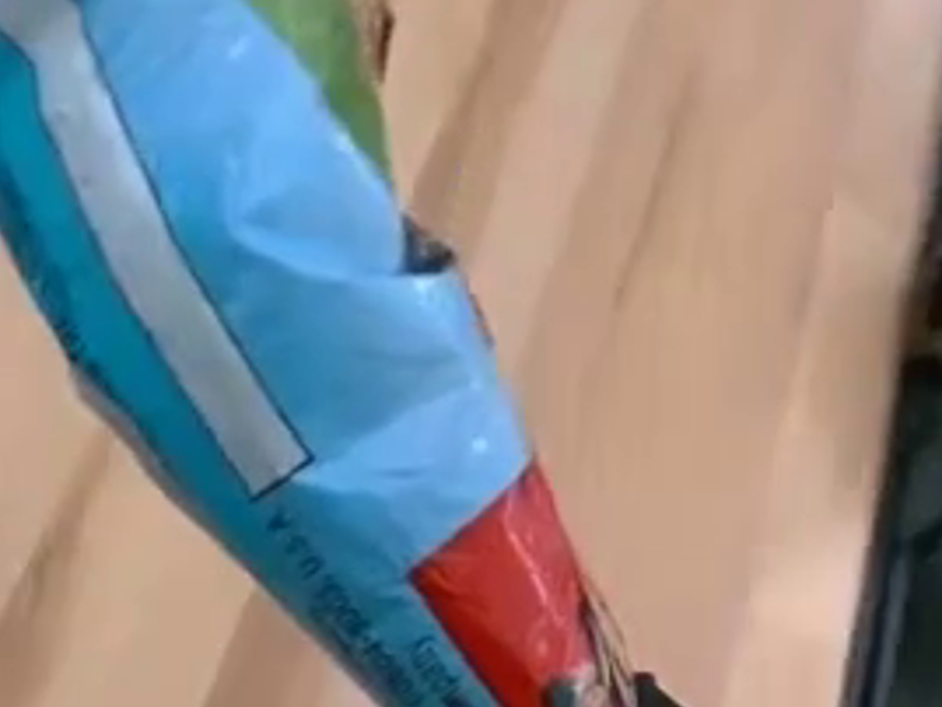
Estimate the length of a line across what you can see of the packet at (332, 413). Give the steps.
True span ≈ 2.4 cm
Edge pixels: (155, 479), (490, 356)
Span in the image = sqrt((490 - 155)^2 + (479 - 356)^2) = 357 px
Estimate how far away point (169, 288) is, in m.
0.071
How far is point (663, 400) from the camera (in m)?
0.340
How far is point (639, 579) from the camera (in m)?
0.320
